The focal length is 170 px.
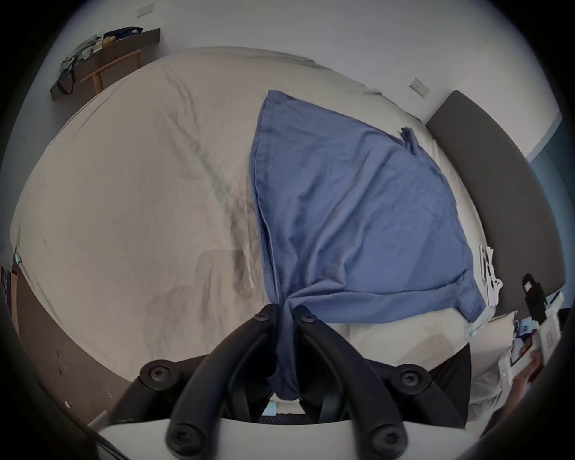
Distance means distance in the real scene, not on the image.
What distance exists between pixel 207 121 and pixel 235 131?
0.214ft

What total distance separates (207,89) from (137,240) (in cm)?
40.3

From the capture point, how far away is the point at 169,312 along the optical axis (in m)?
0.133

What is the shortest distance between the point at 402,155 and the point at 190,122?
0.537 meters

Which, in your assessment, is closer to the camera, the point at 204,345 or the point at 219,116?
the point at 204,345

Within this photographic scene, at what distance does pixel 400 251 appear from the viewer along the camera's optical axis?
0.784 feet

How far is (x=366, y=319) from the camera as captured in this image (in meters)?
0.175

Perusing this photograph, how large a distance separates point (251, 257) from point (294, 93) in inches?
18.64

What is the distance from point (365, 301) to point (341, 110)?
0.513m

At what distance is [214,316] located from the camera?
14.6 cm

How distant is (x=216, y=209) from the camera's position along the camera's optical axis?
18.9 cm

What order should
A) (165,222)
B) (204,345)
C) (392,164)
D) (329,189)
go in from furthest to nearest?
1. (392,164)
2. (329,189)
3. (165,222)
4. (204,345)

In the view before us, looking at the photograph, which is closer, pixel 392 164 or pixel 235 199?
pixel 235 199

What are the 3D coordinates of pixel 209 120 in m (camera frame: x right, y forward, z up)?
(-0.143, 0.250, 0.203)

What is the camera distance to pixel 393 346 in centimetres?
17.4

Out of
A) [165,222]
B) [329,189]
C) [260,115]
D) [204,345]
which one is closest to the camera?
[204,345]

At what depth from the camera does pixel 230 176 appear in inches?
8.33

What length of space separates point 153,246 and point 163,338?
9.9 cm

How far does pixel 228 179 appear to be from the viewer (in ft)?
0.685

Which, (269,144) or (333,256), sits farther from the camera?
(269,144)

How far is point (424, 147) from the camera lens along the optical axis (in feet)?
1.891

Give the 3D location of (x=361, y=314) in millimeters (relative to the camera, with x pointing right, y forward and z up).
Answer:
(86, 173, -97)

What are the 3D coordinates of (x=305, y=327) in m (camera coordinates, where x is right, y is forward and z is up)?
(0.009, 0.074, -0.047)
